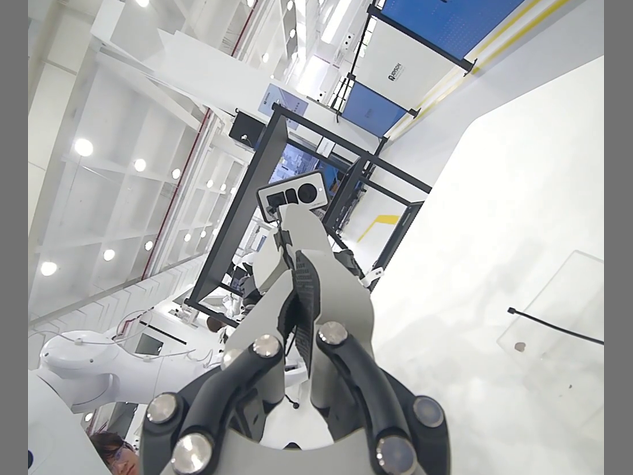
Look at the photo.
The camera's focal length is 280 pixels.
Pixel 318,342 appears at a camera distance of 8 cm.
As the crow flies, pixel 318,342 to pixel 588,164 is 37 cm.
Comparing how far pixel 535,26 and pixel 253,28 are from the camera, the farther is pixel 253,28.
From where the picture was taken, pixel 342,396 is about 8 cm away.
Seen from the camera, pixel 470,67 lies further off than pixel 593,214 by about 242 cm.
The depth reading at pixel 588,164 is 28 cm.
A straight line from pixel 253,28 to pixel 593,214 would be 469 cm long.
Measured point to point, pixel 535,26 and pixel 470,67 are 71 cm apart.
